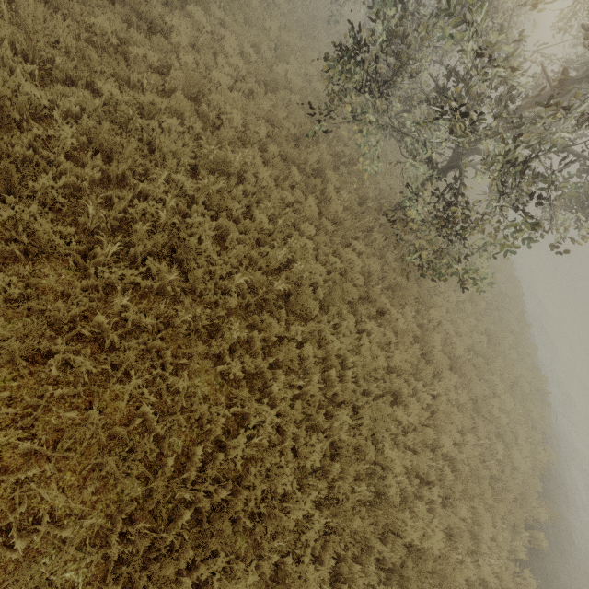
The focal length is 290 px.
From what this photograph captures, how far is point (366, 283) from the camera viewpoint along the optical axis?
363 inches

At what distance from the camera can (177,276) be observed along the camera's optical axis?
5.24 metres

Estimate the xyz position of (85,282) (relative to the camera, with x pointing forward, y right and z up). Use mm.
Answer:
(4262, -3030, 166)

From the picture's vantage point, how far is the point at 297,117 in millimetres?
9680

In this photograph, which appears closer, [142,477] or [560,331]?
[142,477]

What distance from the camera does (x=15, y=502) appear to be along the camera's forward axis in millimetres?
3189

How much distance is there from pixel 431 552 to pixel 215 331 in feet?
19.6

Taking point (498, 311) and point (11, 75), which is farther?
point (498, 311)

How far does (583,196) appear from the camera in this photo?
7406mm

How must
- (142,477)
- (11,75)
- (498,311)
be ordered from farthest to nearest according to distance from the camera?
(498,311)
(11,75)
(142,477)

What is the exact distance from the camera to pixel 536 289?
27.4 meters

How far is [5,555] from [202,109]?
8597 mm

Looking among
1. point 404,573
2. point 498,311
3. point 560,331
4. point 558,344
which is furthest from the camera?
point 560,331

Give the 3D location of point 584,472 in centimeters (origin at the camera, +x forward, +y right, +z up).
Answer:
(1538, 1517, -930)

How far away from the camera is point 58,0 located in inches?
223

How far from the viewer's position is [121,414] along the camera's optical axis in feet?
13.1

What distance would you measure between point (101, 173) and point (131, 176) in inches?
18.0

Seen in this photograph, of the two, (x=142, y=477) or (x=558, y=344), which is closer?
(x=142, y=477)

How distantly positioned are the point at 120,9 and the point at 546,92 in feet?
35.7

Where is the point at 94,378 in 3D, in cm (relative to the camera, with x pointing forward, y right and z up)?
(405, -275, -116)

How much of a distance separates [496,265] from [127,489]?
2128 centimetres

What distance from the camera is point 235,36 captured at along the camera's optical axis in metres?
9.77
